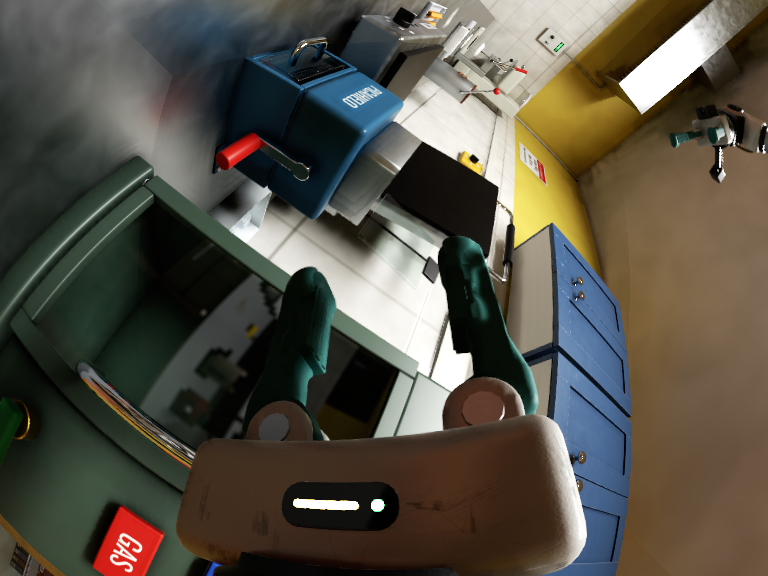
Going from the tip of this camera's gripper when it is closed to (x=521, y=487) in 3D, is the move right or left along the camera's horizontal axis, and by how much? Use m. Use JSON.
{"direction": "right", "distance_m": 0.019}

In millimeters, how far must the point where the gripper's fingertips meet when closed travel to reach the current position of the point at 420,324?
715

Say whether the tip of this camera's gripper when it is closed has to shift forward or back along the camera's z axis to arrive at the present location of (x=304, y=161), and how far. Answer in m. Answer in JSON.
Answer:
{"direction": "forward", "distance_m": 0.198}

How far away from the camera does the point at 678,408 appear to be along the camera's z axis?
91.2 cm

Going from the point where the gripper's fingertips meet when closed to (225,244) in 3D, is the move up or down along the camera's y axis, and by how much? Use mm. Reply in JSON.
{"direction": "up", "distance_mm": 31}

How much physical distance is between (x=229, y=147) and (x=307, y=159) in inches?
3.51

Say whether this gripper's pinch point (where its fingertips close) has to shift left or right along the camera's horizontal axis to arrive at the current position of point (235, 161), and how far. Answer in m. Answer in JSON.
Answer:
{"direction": "left", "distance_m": 0.156}

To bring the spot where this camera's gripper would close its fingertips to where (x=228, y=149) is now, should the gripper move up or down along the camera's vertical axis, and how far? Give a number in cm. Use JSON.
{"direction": "up", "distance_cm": 14.0}

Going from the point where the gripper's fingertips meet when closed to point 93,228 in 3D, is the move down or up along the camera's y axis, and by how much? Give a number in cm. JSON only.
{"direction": "up", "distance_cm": 4.3}

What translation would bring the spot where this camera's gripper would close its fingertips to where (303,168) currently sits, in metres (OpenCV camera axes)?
(-0.089, -0.128, 0.198)

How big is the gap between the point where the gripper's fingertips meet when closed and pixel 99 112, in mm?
246

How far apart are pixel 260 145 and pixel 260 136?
11 millimetres

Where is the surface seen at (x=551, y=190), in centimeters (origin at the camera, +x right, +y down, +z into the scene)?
(127.3, -74.1, 206.7)

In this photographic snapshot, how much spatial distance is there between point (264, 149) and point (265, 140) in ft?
0.037

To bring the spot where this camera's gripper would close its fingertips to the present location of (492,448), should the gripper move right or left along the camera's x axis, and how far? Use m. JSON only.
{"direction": "right", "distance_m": 0.016}

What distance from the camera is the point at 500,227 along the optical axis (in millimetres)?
1302

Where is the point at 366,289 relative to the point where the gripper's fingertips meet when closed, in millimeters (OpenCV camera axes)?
(-44, 8, 662)

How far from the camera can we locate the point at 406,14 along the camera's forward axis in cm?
37.8

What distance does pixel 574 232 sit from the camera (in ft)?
6.328

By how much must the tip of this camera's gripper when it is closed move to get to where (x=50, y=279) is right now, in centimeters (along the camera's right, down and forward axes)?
(-24.9, -0.2, 1.5)
